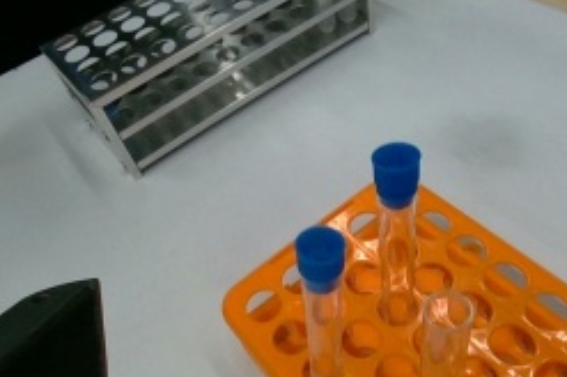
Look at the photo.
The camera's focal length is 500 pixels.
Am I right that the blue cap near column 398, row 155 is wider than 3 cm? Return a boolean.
False
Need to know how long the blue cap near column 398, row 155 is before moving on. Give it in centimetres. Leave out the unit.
2.2
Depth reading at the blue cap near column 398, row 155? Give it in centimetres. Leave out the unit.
16.7
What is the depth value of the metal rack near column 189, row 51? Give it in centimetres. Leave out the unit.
34.2
